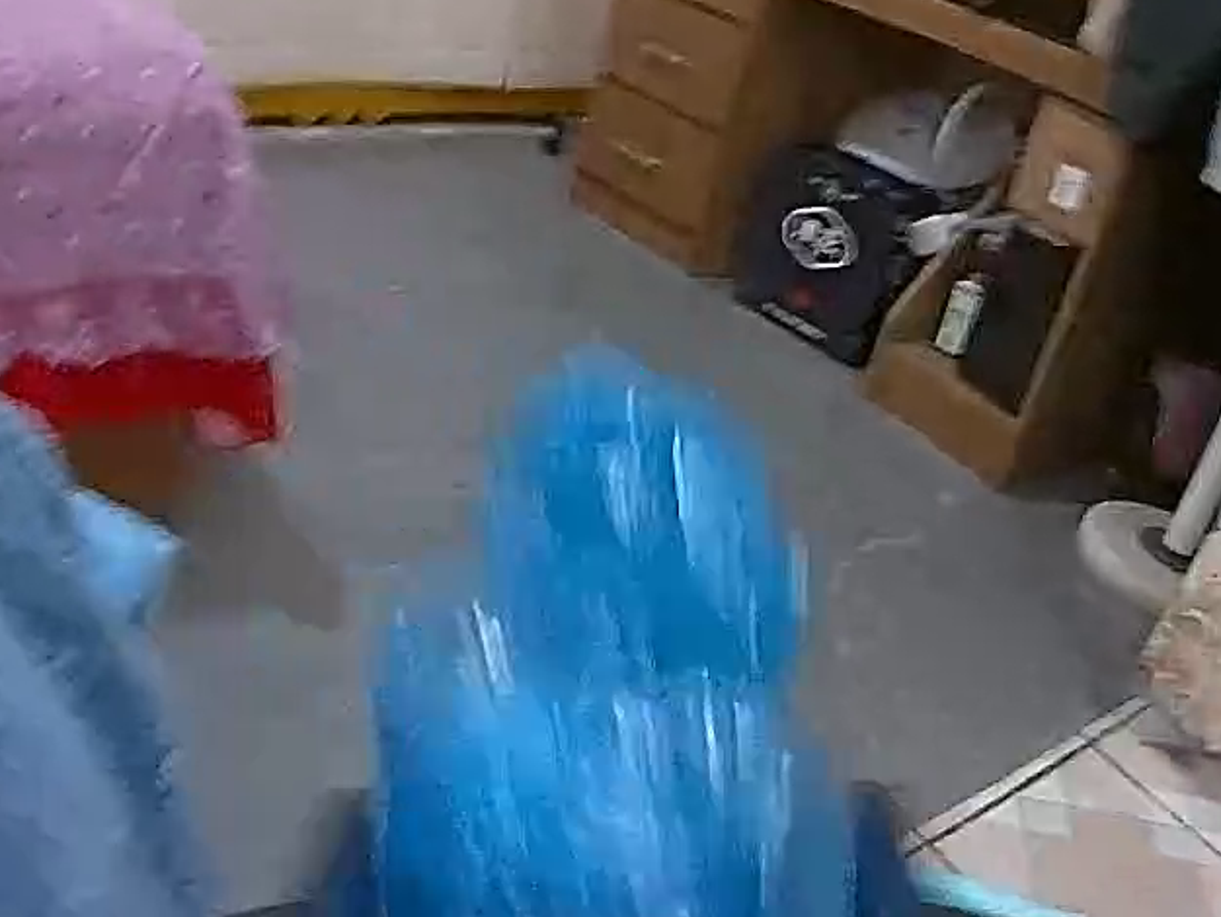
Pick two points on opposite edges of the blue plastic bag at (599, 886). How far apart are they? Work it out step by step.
True size ≈ 4.4 cm
Edges: (384, 886), (846, 888)
Size in the image = √((846 - 384)² + (888 - 886)²) = 462 px
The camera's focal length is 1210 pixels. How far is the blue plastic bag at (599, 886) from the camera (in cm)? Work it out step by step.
Distance = focal length · true size / size in the image = 1210 · 4.4 / 462 = 11.5 cm
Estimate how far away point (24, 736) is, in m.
0.314
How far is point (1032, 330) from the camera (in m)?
1.613
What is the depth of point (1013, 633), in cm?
138.3
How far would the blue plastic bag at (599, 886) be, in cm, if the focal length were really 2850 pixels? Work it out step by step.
Distance = focal length · true size / size in the image = 2850 · 4.4 / 462 = 27.1 cm
